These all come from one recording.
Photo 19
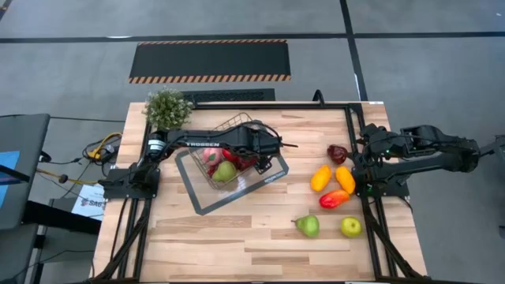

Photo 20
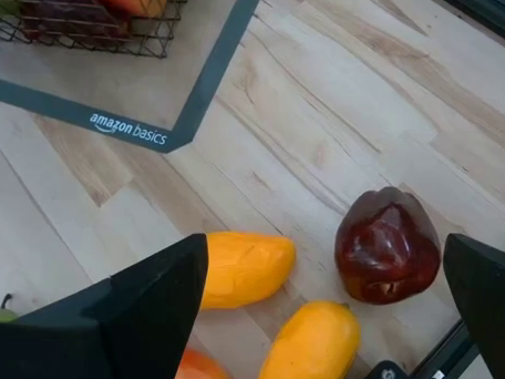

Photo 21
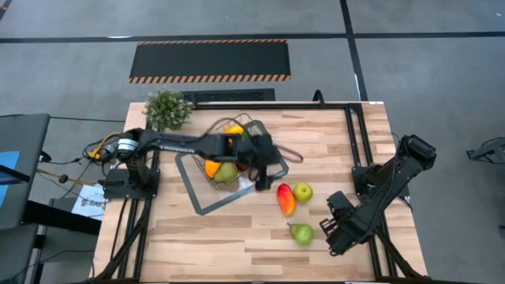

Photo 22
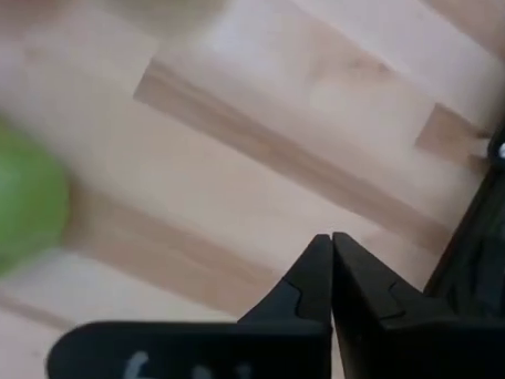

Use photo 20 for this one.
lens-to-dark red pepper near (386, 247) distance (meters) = 0.23
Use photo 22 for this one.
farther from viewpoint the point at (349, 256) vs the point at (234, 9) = point at (234, 9)
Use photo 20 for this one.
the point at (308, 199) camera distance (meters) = 0.32
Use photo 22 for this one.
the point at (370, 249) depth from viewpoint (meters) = 0.22
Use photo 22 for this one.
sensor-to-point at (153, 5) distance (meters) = 0.19
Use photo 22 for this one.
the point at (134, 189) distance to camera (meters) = 0.20
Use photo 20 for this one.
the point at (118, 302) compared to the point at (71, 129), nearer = point at (118, 302)
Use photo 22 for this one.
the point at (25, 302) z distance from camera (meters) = 0.21
